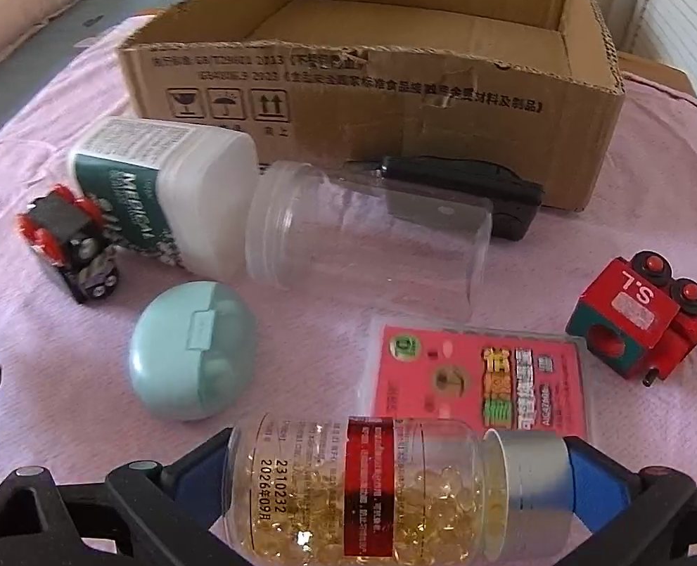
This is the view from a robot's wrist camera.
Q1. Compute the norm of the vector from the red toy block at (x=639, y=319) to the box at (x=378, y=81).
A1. 0.153 m.

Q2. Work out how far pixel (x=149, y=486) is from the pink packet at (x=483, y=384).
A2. 0.134 m.

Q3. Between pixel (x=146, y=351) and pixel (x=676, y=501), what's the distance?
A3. 0.180 m.

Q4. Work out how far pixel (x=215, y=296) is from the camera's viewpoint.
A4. 0.205 m.

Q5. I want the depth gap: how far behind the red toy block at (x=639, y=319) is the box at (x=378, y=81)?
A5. 0.043 m.

